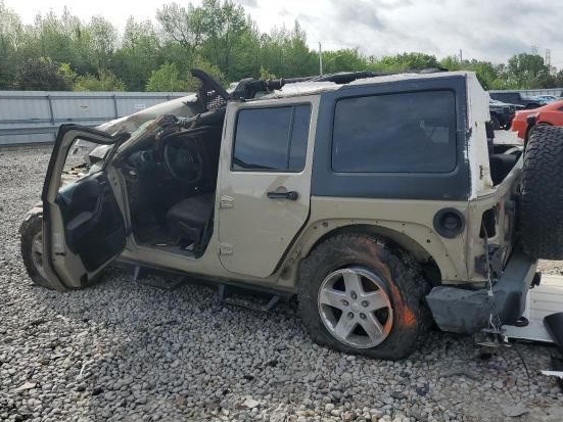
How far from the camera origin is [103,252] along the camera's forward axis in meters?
4.11

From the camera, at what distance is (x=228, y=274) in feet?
12.7

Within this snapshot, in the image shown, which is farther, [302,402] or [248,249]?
[248,249]

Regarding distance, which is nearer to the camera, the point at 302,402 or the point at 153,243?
the point at 302,402

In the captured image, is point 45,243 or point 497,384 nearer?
point 497,384

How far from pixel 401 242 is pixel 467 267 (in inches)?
18.3

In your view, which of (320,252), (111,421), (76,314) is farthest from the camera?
(76,314)

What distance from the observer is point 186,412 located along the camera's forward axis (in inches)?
114

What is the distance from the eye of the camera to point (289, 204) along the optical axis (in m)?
3.42

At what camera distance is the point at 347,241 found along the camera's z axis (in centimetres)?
328

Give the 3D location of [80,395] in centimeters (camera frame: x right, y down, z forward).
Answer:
(-129, 118, 312)

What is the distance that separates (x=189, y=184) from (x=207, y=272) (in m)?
1.26

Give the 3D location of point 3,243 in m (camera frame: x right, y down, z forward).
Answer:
(-3.73, 0.44, 6.54)

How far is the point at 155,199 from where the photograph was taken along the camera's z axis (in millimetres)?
4892

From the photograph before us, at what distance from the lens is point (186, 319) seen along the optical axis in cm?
410

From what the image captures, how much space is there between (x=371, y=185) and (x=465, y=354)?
1348 millimetres

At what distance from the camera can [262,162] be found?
362 cm

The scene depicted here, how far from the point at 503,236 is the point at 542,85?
83963 millimetres

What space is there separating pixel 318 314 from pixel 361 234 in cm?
65

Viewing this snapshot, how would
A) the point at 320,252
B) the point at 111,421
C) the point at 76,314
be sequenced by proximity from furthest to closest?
the point at 76,314
the point at 320,252
the point at 111,421

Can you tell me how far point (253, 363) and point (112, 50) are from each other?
1965 inches

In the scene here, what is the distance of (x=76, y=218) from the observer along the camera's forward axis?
3938mm

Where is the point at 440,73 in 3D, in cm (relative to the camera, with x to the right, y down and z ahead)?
(103, -89, 314)
